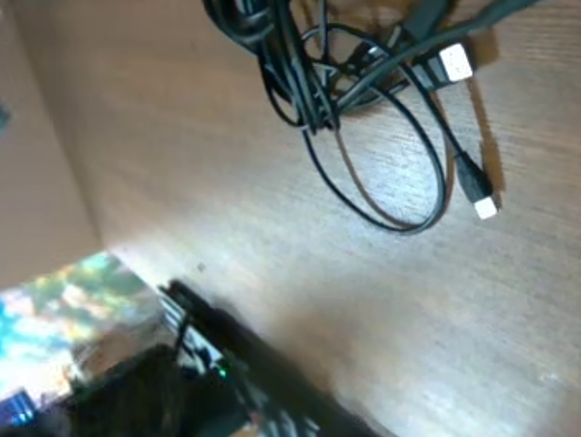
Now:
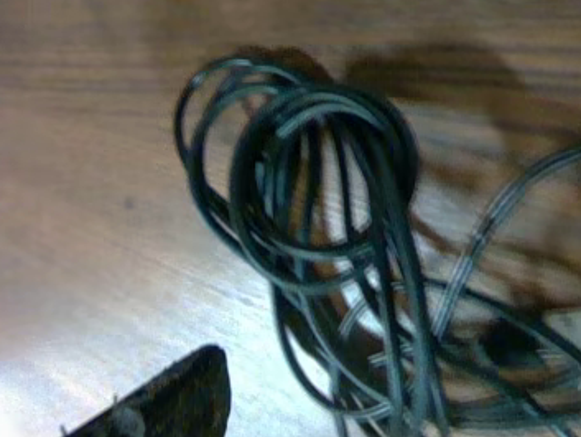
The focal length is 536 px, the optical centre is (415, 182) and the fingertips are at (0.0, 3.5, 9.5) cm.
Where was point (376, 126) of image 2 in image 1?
out of view
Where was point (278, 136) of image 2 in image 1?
out of view
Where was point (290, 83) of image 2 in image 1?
out of view
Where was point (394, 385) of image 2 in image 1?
[293, 83]
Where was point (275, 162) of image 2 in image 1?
out of view
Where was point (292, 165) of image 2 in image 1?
out of view
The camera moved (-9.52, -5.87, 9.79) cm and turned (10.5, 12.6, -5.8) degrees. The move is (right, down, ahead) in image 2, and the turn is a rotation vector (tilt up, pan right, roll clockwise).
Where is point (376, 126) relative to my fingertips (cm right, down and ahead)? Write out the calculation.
Same point in image 1: out of view, so can't triangulate
Depth by eye: about 13.3 cm
Right of the camera = (x - centre x) * depth / focal length = (376 - 415) * 13.3 / 536 = -1.0 cm
Down from the camera = (y - centre y) * depth / focal length = (126 - 182) * 13.3 / 536 = -1.4 cm
From the fingertips = (right, down, depth) - fingertips = (-1.0, -1.4, 13.3) - (0.0, 3.5, 9.5) = (-1.0, -4.9, 3.8) cm
Is that point where the fingertips would close? no
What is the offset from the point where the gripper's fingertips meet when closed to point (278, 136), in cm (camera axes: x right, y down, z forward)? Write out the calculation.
Same point in image 1: out of view, so can't triangulate
Depth by eye: about 15.7 cm
Right of the camera = (x - centre x) * depth / focal length = (278 - 415) * 15.7 / 536 = -4.0 cm
Down from the camera = (y - centre y) * depth / focal length = (136 - 182) * 15.7 / 536 = -1.3 cm
From the fingertips = (right, down, depth) - fingertips = (-4.0, -1.3, 15.7) - (0.0, 3.5, 9.5) = (-4.0, -4.8, 6.2) cm
Is that point where the fingertips would close? no
